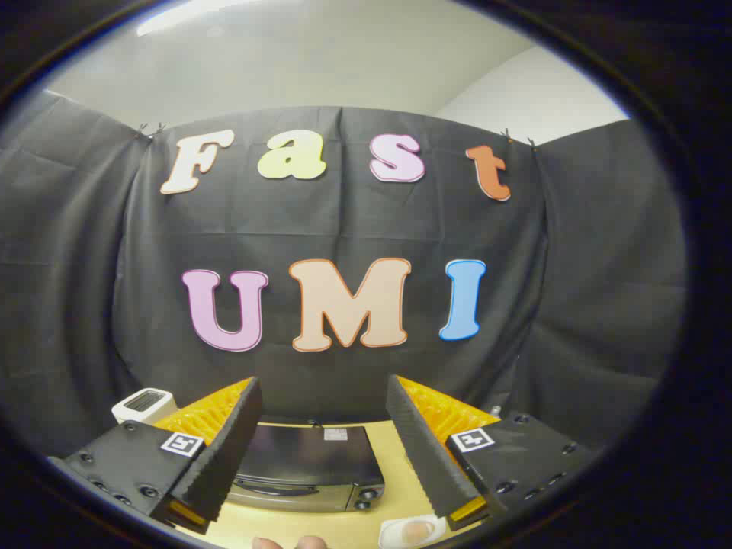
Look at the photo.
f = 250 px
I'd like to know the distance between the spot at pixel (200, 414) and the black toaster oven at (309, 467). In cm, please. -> approximately 39.8 cm
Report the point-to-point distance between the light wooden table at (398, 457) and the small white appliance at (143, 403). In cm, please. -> approximately 73.0 cm
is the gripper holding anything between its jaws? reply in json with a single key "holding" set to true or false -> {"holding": false}
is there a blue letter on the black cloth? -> yes, there is
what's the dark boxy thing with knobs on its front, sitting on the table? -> it's a toaster oven.
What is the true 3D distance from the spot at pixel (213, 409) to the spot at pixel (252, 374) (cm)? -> approximately 70.1 cm
